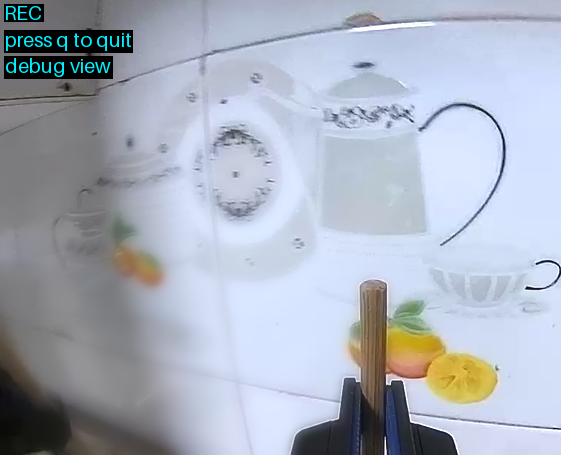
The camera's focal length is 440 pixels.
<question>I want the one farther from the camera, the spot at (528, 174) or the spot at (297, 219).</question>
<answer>the spot at (297, 219)</answer>
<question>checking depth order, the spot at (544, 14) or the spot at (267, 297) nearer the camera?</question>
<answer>the spot at (544, 14)</answer>
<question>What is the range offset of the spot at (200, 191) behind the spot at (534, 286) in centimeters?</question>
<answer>10.3 cm</answer>
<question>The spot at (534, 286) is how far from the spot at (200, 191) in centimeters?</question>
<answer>23.2 cm</answer>
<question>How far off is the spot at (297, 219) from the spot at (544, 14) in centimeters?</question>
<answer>19.5 cm</answer>
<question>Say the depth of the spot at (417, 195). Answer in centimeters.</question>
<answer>24.2 cm</answer>
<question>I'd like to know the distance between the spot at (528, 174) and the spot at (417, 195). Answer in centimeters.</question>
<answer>6.4 cm</answer>
